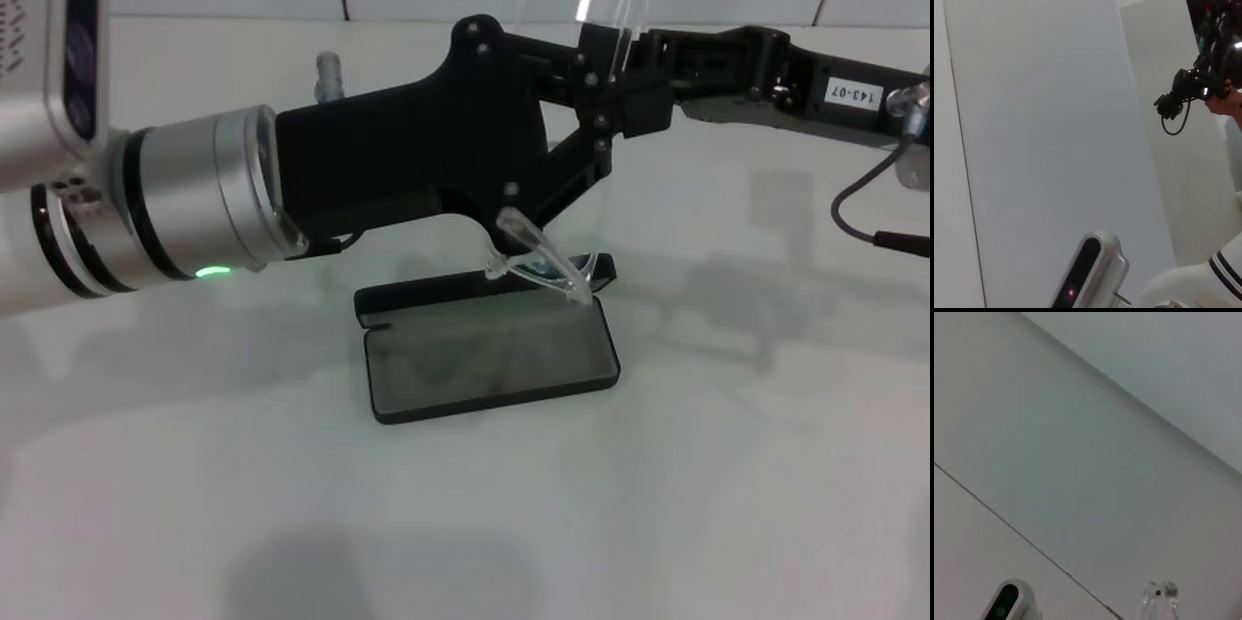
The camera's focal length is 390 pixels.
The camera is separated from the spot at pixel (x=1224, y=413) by 63.1 cm.
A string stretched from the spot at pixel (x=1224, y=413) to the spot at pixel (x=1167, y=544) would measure 27.5 cm.
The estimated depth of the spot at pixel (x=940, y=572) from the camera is 74.6 cm.
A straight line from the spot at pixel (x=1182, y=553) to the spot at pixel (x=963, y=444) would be 48.3 cm long.
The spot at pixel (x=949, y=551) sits 75.1 cm from the camera.
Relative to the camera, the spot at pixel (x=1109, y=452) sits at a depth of 78.1 cm.
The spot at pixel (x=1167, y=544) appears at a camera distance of 76.0 cm.
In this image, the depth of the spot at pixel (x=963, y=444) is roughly 78.0 cm.
